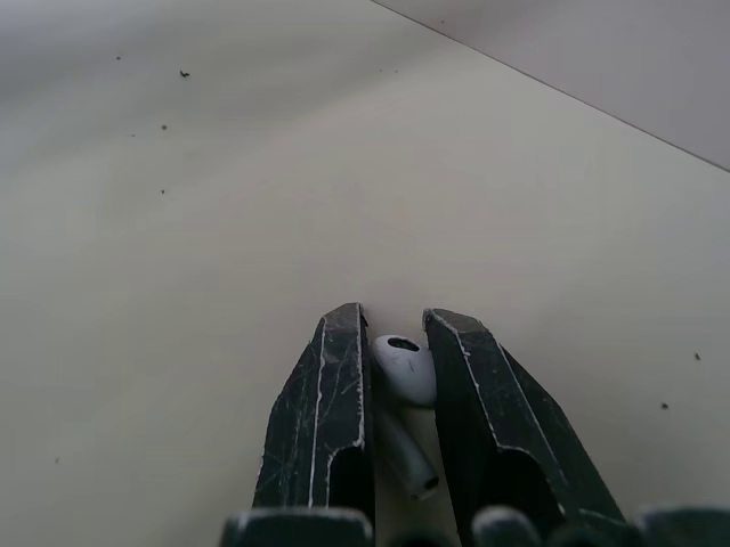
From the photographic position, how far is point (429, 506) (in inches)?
3.25

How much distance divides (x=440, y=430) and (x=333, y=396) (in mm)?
25

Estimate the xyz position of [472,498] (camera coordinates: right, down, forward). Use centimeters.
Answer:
(1.6, 3.3, 6.6)

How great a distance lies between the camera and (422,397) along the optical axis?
0.084 m

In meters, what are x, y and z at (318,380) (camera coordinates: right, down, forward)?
(-0.008, 0.016, 0.068)

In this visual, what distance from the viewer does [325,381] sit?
6.8 centimetres

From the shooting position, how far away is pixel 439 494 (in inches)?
3.28

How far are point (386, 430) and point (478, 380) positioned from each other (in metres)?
0.025

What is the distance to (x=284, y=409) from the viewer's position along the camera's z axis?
0.066 meters

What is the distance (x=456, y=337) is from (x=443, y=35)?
0.152 m

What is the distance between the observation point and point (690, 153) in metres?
0.142

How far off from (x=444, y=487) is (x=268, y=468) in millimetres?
40

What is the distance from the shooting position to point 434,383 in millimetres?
86

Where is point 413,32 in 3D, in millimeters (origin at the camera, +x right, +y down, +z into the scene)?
(19, -101, 185)

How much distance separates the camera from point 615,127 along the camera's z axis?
15.0cm

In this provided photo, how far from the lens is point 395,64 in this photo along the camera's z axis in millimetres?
172
